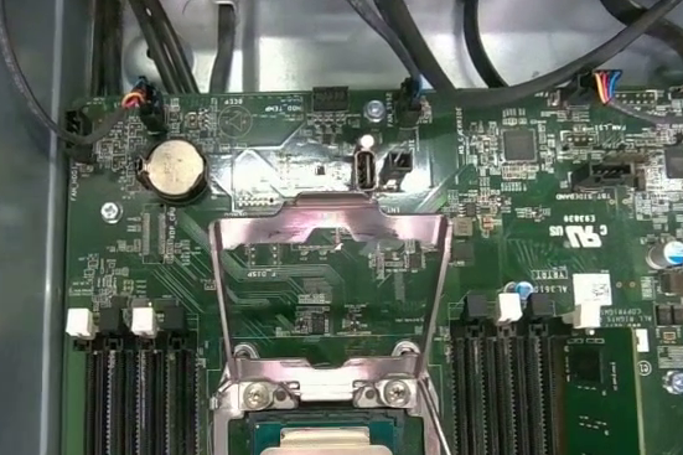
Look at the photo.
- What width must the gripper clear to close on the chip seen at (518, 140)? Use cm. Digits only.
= 1
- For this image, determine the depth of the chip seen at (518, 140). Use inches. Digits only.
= 7
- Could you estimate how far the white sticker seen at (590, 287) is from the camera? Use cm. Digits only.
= 17
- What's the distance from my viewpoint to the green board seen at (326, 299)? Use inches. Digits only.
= 7
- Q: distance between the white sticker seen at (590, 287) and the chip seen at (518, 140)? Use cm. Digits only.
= 6
